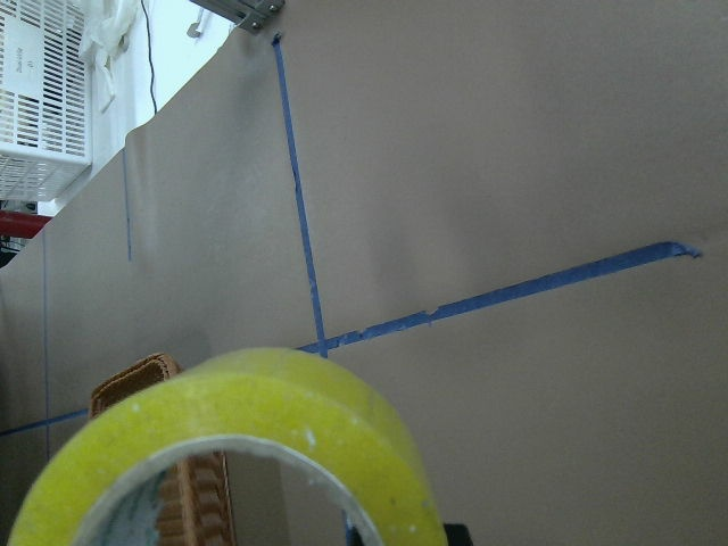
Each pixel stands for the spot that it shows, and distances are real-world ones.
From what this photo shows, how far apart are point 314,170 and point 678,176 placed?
1.135 ft

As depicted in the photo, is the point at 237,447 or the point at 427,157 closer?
the point at 237,447

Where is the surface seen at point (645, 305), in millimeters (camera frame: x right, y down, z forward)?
(172, 21, 323)

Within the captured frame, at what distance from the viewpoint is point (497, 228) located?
398 millimetres

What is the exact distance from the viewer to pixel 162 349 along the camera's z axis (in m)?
0.739

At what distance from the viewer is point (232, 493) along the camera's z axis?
1.879ft

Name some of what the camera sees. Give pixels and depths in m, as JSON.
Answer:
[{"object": "tape", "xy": [245, 400], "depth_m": 0.110}]

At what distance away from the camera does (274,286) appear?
1.961ft

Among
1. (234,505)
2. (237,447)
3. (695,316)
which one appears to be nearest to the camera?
(237,447)

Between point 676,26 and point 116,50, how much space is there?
105.5 cm

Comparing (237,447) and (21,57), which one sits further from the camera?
(21,57)

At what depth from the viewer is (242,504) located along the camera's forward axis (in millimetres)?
563

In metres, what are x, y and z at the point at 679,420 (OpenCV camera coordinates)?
(0.184, 0.087, 0.307)

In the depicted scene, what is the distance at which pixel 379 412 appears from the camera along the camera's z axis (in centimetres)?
12.9

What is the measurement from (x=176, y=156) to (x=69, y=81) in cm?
58.8

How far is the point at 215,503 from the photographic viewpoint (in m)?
0.541

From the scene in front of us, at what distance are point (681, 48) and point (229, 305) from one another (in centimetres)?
52.3

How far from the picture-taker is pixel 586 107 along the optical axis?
0.355 m
